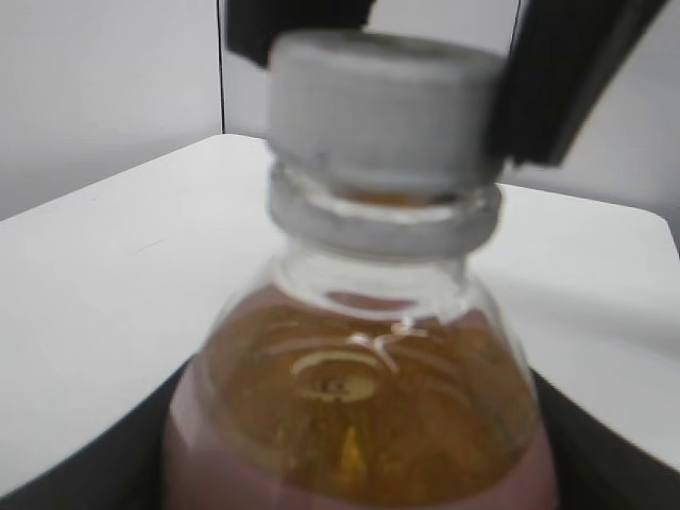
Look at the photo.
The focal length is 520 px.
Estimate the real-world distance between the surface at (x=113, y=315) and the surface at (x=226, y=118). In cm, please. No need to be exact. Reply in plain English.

I get 44 cm.

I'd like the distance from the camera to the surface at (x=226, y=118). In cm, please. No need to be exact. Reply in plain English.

I'd say 72 cm.

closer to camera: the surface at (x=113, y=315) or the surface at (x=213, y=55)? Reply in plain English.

The surface at (x=113, y=315) is nearer the lens.

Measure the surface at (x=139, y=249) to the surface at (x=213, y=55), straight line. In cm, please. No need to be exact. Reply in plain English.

Around 36 cm, point to point.

